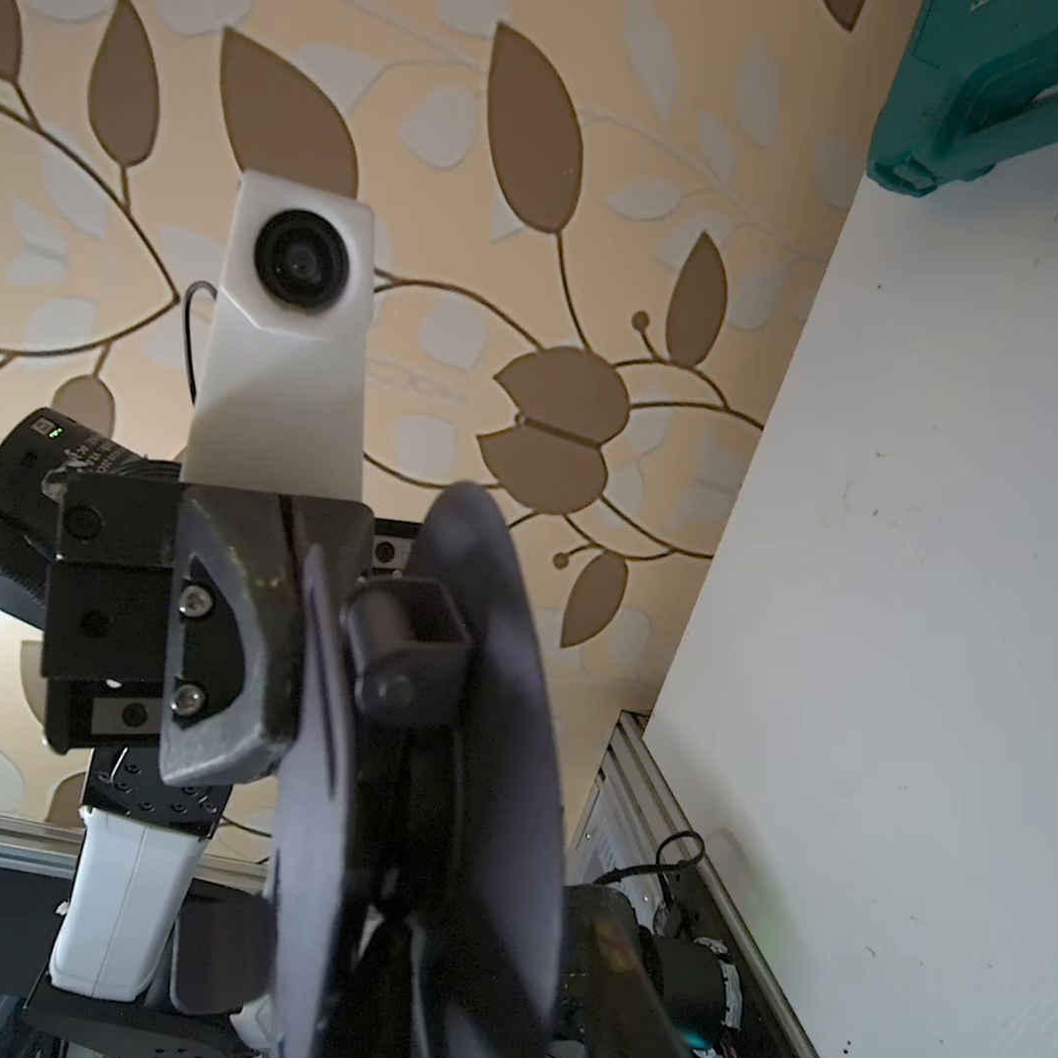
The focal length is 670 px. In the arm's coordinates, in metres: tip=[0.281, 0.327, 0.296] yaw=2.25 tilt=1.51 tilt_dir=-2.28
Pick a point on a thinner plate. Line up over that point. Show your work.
Thinner plate: at (313, 784)
Where the gripper would land: (499, 964)
Error right in the image ≈ 0.009 m (measured parallel to the ground, though from here the point appears left of the landing spot)
Error up in the image ≈ 0.014 m
Image right, in the arm's axes = (cos(yaw), sin(yaw)) = (cos(2.25), sin(2.25)) = (-0.628, 0.778)
Image up, in the arm's axes = (-sin(yaw), cos(yaw)) = (-0.778, -0.628)
Move = error right · image right + error up · image up = 0.009 · (-0.628, 0.778) + 0.014 · (-0.778, -0.628) = (-0.017, -0.002) m
Goal = tip + move = (0.281, 0.327) + (-0.017, -0.002) = (0.264, 0.325) m
Distance to move = √((-0.017)² + (-0.002)²) = 0.017 m
Lined up to begin with (within 0.02 m)? 0.017 < 0.02, so yes
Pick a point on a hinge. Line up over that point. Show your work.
Hinge: at (405, 641)
Where the gripper would land: (499, 964)
Error right in the image ≈ 0.035 m (measured parallel to the ground, though from here the point appears left of the landing spot)
Error up in the image ≈ 0.018 m
Image right, in the arm's axes = (cos(yaw), sin(yaw)) = (cos(2.25), sin(2.25)) = (-0.628, 0.778)
Image up, in the arm's axes = (-sin(yaw), cos(yaw)) = (-0.778, -0.628)
Move = error right · image right + error up · image up = 0.035 · (-0.628, 0.778) + 0.018 · (-0.778, -0.628) = (-0.036, 0.016) m
Goal = tip + move = (0.281, 0.327) + (-0.036, 0.016) = (0.245, 0.343) m
Distance to move = √((-0.036)² + 0.016²) = 0.039 m
Lined up to begin with (within 0.02 m)? 0.039 ≥ 0.02, so no
